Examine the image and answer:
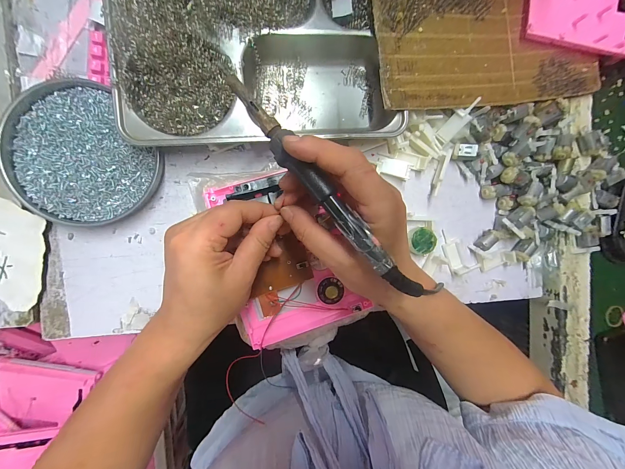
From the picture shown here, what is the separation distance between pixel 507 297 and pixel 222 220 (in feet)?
1.217

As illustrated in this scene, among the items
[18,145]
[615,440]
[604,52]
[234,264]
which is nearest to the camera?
[234,264]

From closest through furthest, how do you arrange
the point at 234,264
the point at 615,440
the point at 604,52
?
1. the point at 234,264
2. the point at 615,440
3. the point at 604,52

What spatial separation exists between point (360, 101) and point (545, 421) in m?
0.355

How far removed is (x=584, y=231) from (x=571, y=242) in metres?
0.020

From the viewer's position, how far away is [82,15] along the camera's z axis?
268 millimetres

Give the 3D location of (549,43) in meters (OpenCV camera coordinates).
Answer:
(0.274, -0.220, 0.308)

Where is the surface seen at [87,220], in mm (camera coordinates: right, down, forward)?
(-229, -14, 271)

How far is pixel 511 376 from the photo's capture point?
0.836ft

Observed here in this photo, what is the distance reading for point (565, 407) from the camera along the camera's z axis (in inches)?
9.33

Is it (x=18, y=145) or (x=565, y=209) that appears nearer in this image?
(x=18, y=145)

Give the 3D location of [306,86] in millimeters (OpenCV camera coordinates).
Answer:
(-7, -166, 298)

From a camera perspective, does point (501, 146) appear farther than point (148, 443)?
Yes

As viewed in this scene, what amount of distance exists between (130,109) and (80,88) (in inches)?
2.44

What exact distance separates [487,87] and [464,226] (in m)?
0.161

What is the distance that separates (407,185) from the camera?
1.084ft

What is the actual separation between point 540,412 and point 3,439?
2.618 ft

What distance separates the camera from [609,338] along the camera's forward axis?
14.40 inches

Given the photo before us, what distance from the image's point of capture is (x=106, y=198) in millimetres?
278

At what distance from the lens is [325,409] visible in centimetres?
26.1

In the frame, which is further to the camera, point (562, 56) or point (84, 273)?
point (562, 56)

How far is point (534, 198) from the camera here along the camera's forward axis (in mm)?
311

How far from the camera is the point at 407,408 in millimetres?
251
